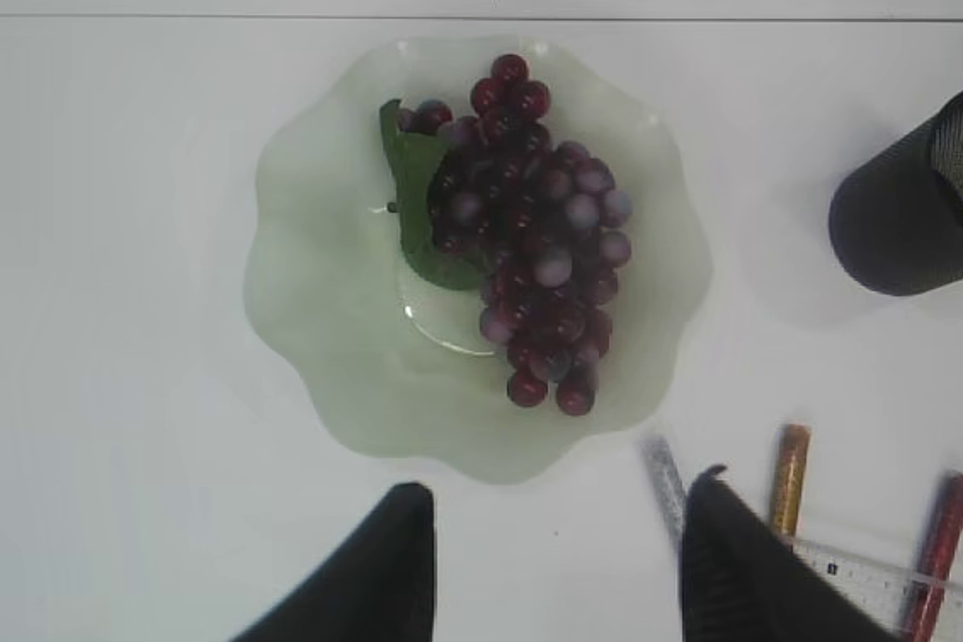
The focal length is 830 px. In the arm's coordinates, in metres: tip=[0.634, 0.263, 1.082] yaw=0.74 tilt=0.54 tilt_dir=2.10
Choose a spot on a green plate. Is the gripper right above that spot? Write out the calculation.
Green plate: at (305, 314)
Going straight down, the gripper lands at: (478, 484)
Gap right in the image ≈ -0.082 m
Gap up in the image ≈ 0.079 m
Image right, in the arm's axes = (cos(yaw), sin(yaw)) = (cos(0.74), sin(0.74)) = (0.738, 0.674)
Image up, in the arm's axes = (-sin(yaw), cos(yaw)) = (-0.674, 0.738)
Move = gap right × image right + gap up × image up = -0.082 × (0.738, 0.674) + 0.079 × (-0.674, 0.738) = (-0.114, 0.003) m
Goal = tip + move = (0.634, 0.263) + (-0.114, 0.003) = (0.520, 0.266) m
Distance to move = √((-0.114)² + 0.003²) = 0.114 m
Lined up (within 0.02 m)? 0.114 ≥ 0.02, so no
